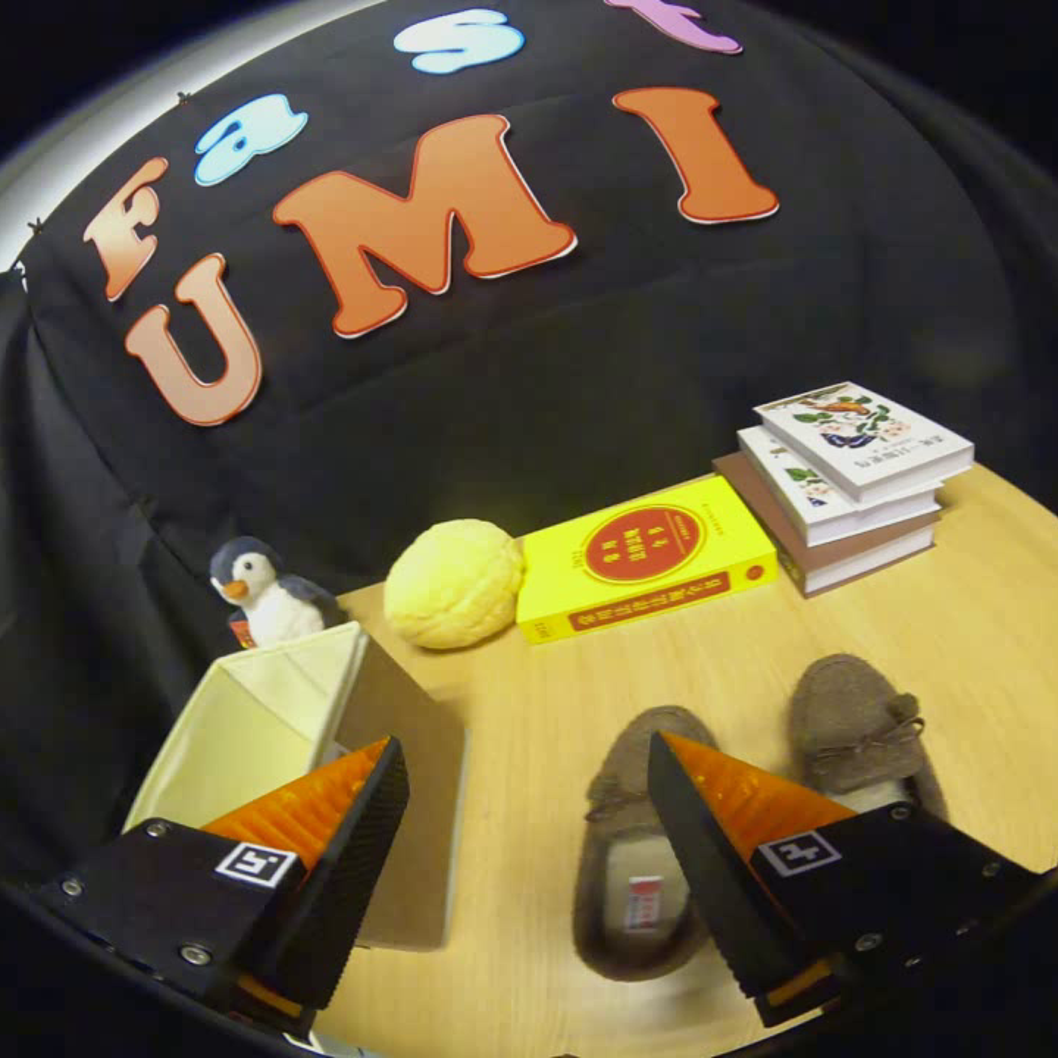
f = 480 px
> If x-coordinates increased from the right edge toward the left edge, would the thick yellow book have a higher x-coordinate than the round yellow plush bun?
no
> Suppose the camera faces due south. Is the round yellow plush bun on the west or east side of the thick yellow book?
east
